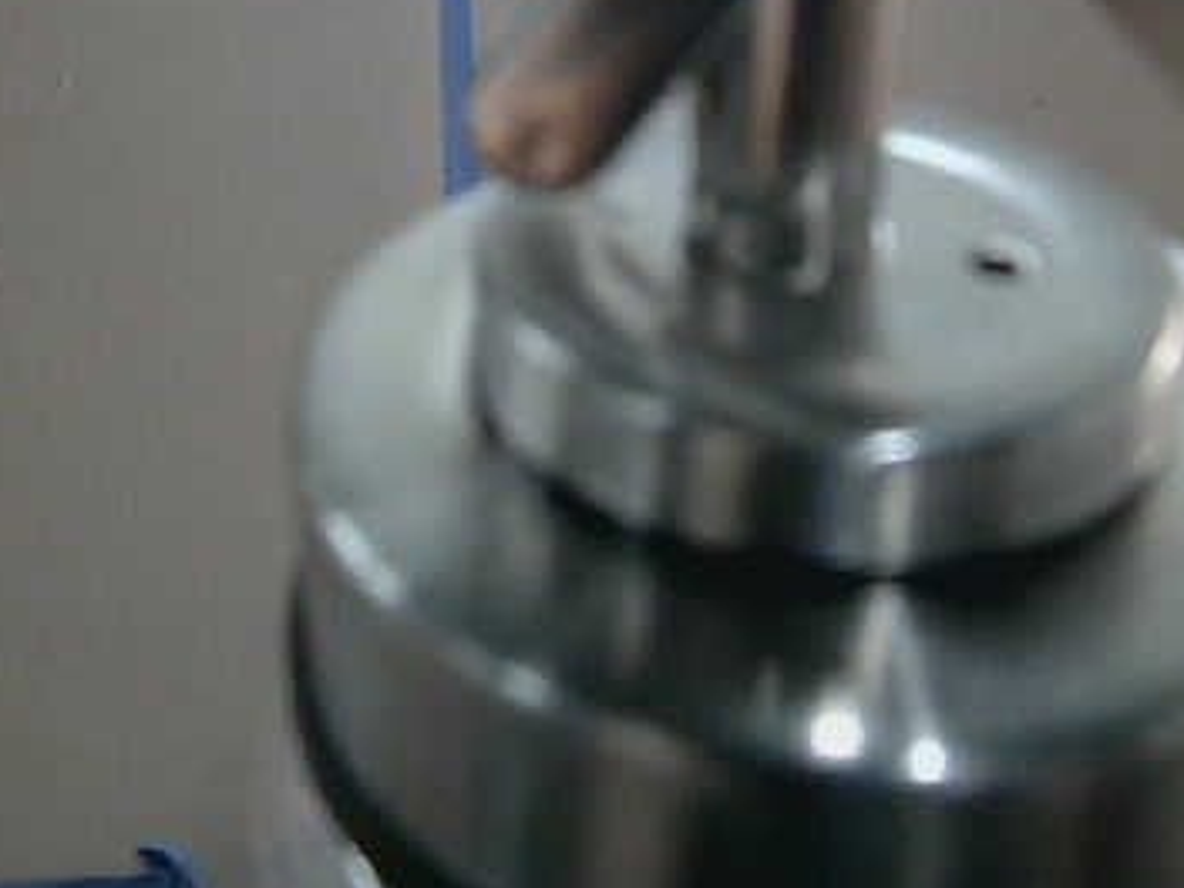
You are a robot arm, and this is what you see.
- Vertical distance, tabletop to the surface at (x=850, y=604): 13 cm
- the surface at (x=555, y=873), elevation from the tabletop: 11 cm
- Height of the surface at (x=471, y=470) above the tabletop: 13 cm
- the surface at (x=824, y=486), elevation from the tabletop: 14 cm
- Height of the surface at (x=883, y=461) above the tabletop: 14 cm
